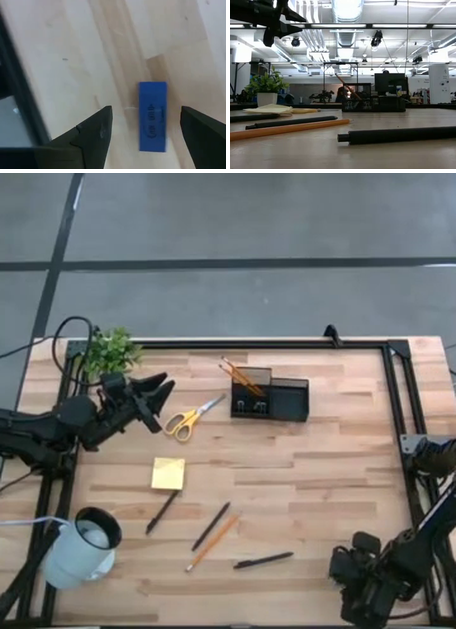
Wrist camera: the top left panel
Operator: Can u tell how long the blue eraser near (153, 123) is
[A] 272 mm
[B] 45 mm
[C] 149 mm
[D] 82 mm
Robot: [B] 45 mm
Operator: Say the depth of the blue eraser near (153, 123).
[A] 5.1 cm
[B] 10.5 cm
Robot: [B] 10.5 cm
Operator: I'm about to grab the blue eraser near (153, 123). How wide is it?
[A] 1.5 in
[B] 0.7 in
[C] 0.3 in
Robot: [B] 0.7 in
